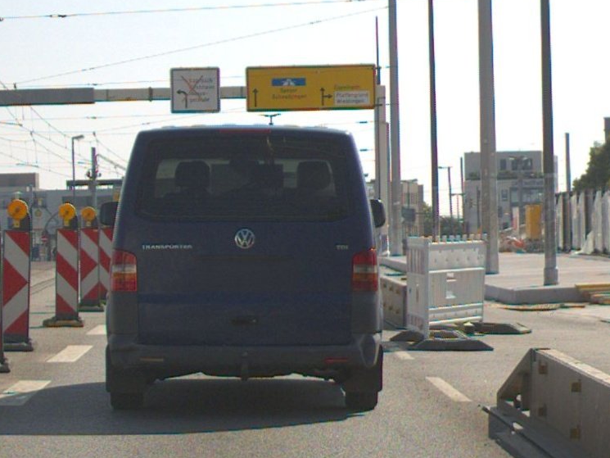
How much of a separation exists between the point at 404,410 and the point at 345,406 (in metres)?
0.70

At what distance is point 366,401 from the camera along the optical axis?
20.3 meters

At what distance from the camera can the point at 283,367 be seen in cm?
1794

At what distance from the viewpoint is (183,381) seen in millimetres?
18992

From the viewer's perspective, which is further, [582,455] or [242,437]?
[242,437]

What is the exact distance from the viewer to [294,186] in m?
18.1

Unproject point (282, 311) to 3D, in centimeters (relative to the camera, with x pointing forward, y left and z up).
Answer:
(1801, 15, -53)

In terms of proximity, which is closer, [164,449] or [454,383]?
[164,449]

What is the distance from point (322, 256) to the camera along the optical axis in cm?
1809

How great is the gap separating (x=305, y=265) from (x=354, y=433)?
117 centimetres

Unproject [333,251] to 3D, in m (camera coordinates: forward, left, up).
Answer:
(18.06, -0.18, -0.15)

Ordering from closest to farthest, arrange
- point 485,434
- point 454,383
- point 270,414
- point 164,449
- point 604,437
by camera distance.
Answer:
point 604,437 < point 164,449 < point 485,434 < point 270,414 < point 454,383

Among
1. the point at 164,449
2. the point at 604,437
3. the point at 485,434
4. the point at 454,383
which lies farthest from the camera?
the point at 454,383

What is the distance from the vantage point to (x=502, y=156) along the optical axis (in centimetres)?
5900

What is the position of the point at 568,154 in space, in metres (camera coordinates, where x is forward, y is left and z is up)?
(47.59, -4.47, 1.25)

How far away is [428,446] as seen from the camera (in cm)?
1656

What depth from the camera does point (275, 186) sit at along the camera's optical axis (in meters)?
18.1

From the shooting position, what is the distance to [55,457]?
51.8ft

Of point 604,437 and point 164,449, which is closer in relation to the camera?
point 604,437

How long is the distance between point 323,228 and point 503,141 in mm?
41007

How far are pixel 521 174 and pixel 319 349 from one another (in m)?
41.2

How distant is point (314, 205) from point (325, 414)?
171 centimetres

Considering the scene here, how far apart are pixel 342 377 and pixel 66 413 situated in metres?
2.06
